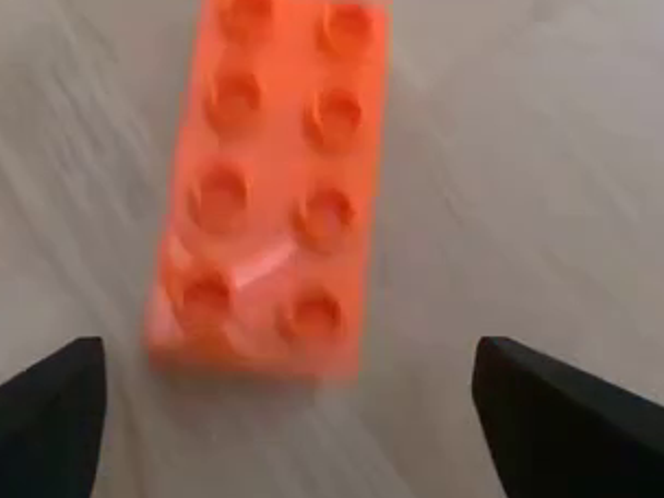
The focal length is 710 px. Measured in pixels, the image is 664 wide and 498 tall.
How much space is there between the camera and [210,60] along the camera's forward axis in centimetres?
10.9

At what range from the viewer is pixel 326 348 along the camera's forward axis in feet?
0.345

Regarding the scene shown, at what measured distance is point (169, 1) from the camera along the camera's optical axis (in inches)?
5.10

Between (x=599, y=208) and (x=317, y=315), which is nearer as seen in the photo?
(x=317, y=315)

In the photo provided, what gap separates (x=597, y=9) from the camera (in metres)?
0.154

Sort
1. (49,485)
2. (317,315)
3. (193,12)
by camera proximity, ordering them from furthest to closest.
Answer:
(193,12)
(317,315)
(49,485)

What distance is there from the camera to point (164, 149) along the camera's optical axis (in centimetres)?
12.3

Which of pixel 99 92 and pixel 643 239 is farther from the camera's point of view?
pixel 643 239

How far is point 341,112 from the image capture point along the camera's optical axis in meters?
0.113

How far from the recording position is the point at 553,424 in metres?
0.089

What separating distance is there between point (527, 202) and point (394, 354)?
40mm

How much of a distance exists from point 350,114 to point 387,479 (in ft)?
0.197

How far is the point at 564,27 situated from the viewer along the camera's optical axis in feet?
0.494

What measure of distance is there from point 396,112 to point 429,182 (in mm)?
15

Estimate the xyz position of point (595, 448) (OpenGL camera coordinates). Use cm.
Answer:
(2.8, -2.2, -8.2)

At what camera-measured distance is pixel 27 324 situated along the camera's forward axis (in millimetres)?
110

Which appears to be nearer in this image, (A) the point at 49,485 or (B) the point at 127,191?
(A) the point at 49,485

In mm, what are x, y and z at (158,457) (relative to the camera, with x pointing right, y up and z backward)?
(-28, -34, -111)

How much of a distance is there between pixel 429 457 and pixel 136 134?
0.075 m

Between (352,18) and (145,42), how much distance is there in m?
0.039

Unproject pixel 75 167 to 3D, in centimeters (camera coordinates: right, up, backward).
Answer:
(-4.5, 1.4, -11.8)

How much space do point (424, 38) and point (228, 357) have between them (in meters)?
0.077

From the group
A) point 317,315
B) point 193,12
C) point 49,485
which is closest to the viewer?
point 49,485
